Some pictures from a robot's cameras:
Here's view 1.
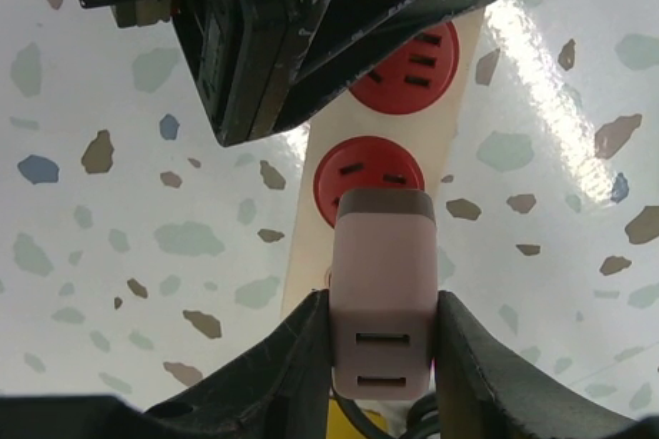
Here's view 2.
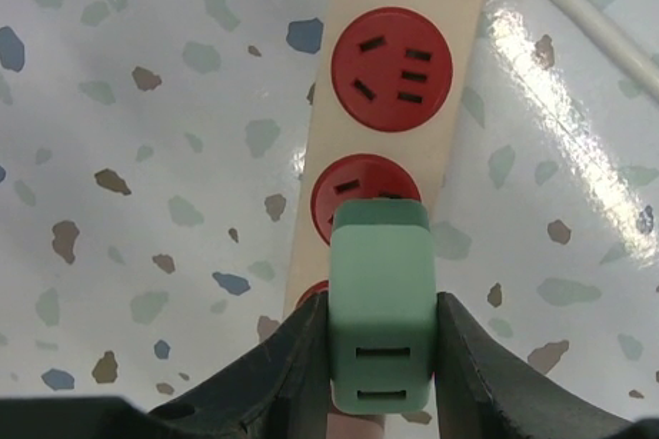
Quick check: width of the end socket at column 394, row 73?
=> 4 cm
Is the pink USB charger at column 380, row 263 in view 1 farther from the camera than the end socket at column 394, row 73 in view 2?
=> no
